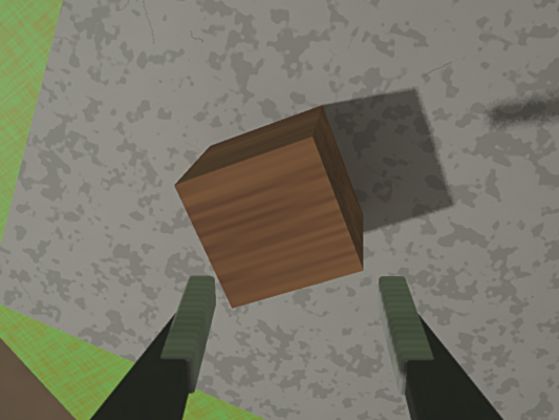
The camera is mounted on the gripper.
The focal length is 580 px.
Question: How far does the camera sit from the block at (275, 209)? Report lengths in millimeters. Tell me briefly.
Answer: Close to 198mm.

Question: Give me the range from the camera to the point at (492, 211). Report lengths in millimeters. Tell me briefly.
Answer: Somewhere near 240mm.

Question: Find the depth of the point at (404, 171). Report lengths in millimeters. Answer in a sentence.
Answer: The camera is 239mm from the point at (404, 171).

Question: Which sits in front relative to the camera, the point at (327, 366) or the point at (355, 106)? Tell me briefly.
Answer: The point at (355, 106).

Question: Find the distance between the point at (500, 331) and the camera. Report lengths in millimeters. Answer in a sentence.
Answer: It's 260mm away.

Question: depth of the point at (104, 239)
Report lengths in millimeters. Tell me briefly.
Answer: 270mm.

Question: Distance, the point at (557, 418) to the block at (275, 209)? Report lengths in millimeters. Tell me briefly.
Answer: About 181mm apart.

